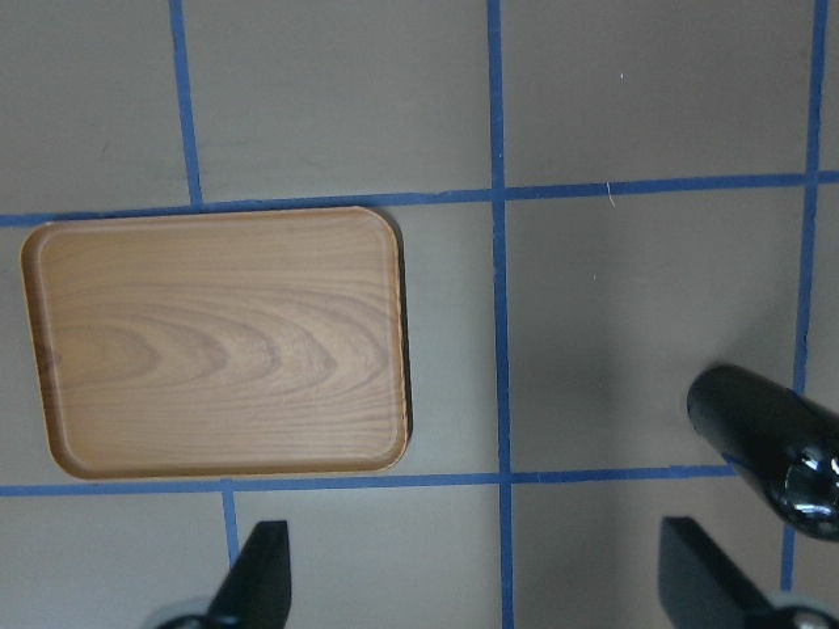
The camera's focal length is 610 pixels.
Relative to my fingers, the tray seen at (211, 343) is on my left.
Along the gripper's pointing direction, the tray seen at (211, 343) lies ahead of the fingertips by 13.7 inches.
